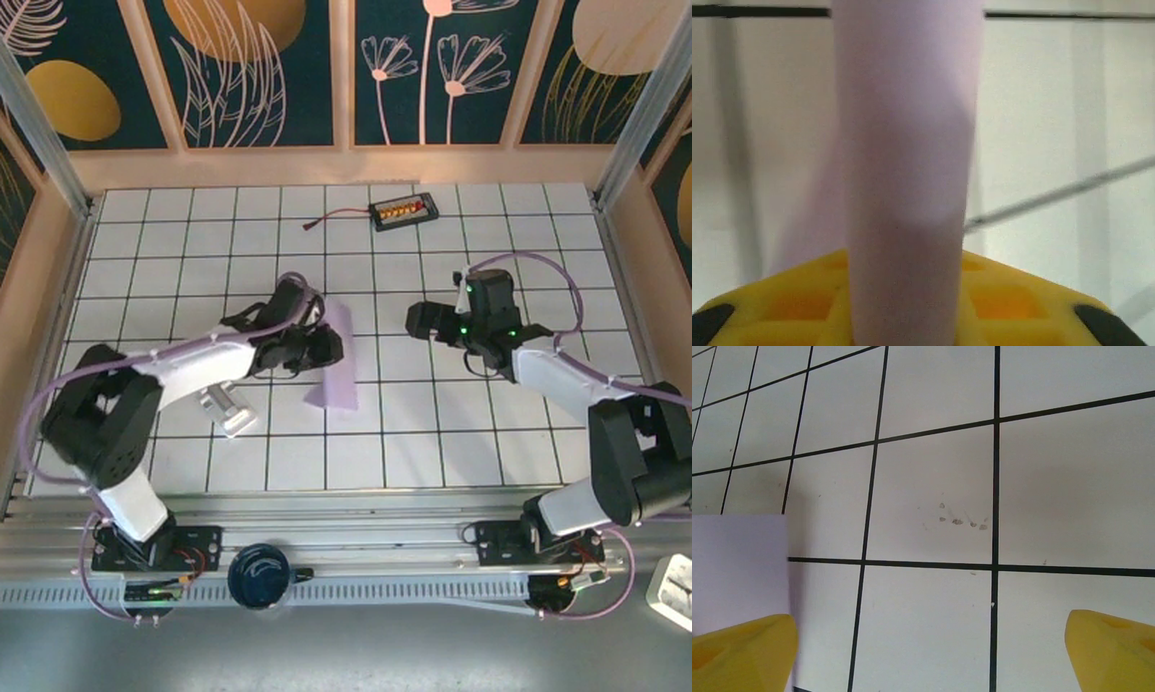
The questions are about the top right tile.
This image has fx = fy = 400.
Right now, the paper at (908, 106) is 5.8 centimetres from the gripper tips.
